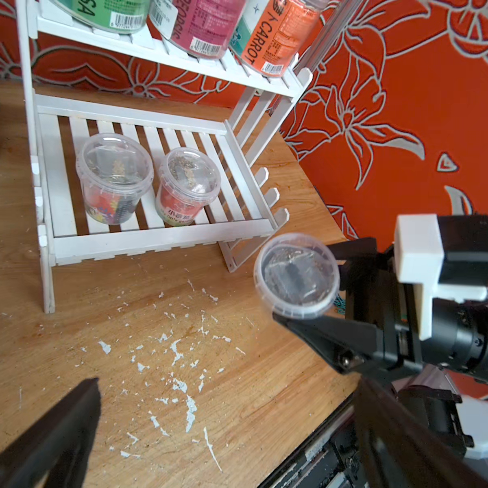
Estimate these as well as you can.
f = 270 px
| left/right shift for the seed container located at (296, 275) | right 6.0 cm |
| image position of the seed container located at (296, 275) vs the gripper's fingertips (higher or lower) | higher |
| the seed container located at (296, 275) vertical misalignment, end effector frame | down 4.2 cm |
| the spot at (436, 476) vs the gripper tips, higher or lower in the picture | lower |
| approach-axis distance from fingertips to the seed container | 12.6 cm |
